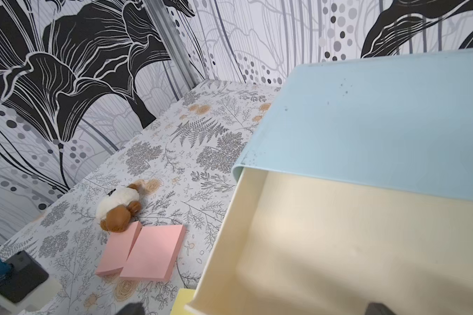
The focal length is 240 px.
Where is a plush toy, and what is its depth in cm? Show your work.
Pixel: (118, 207)
Edges: (108, 193), (135, 214)
Size in pixels = sqrt((135 - 108)^2 + (214 - 193)^2) = 34 px
Real size: about 5.9 cm
Depth = focal length * real size / size in pixels = 240 * 5.9 / 34 = 41.6 cm
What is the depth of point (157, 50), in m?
0.671
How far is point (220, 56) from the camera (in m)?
0.620
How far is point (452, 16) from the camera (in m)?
0.305
